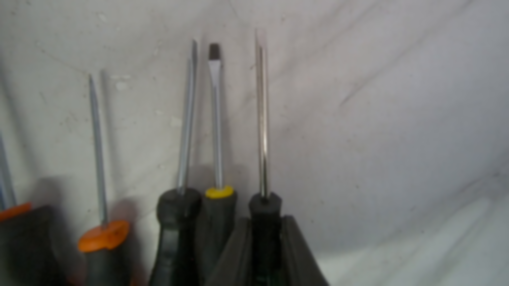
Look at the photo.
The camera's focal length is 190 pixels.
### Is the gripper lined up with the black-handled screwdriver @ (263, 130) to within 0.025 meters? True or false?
False.

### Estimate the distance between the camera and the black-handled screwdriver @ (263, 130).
0.106 meters.

